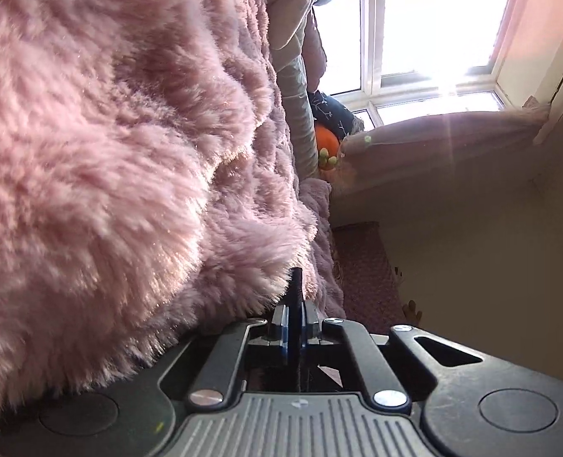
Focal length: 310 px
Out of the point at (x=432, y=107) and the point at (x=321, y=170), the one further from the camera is the point at (x=432, y=107).
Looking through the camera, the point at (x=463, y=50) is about 1.71 m away.
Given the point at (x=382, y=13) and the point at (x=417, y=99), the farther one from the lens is the point at (x=417, y=99).
